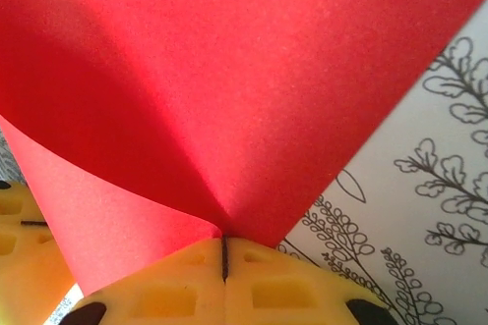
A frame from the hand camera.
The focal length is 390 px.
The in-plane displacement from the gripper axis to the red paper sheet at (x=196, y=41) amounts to 0.2 in to the left and 2.0 in up.
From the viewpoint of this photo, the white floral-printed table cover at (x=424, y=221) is 2.4 in away.
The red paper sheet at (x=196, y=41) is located 2.1 in from the end effector's fingertips.
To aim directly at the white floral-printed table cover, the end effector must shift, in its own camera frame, up.
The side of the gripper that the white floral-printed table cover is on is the right.
